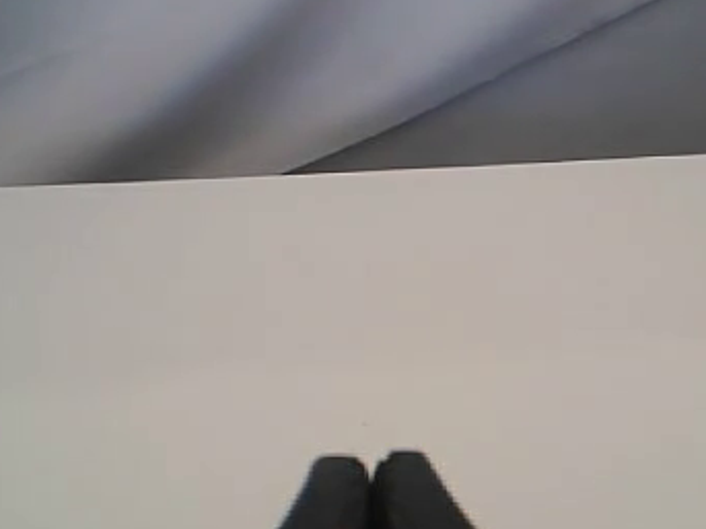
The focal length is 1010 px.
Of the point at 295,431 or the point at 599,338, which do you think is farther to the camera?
the point at 599,338

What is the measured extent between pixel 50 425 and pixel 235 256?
0.17 metres

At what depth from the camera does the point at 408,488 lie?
105mm

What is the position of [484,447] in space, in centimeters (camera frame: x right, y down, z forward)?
(5.6, 7.8, 43.0)

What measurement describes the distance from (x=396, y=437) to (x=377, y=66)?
547 mm

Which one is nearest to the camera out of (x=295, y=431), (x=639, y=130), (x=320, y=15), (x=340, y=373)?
(x=295, y=431)

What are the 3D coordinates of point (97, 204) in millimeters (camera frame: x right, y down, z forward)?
(-167, -39, 666)

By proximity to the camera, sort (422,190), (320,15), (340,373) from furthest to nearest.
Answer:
(320,15) > (422,190) > (340,373)

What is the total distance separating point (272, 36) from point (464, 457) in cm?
57.0

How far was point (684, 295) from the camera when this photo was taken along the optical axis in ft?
1.74

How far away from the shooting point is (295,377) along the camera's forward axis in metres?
0.48

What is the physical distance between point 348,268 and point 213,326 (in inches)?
3.52

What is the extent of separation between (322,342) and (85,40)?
1.675 ft

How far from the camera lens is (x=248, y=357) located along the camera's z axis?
1.644 ft

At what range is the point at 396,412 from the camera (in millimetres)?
455

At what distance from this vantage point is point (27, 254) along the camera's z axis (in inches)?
24.04

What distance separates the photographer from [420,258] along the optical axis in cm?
58.1

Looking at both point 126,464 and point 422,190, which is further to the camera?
point 422,190

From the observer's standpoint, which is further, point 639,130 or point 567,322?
point 639,130

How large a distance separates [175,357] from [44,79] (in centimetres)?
50.2

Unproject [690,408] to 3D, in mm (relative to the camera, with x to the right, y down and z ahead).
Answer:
(149, 64, 445)

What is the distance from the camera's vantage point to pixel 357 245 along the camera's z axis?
59.7 cm

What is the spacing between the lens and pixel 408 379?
0.48 metres
